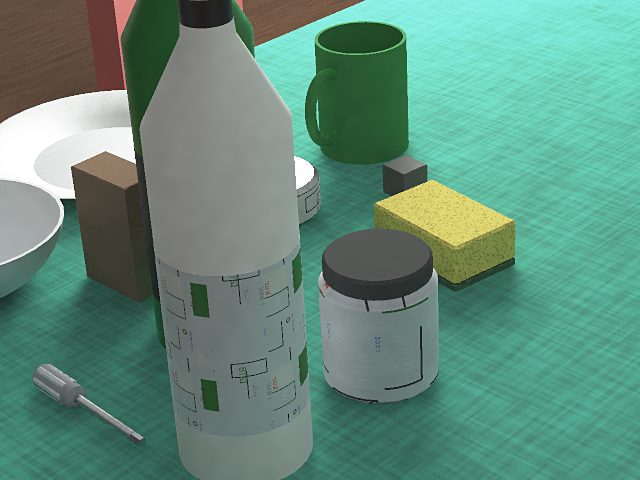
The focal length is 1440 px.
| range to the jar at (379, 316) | 0.94m. |
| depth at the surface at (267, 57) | 1.53m. |
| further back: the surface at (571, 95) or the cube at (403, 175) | The surface at (571, 95). |
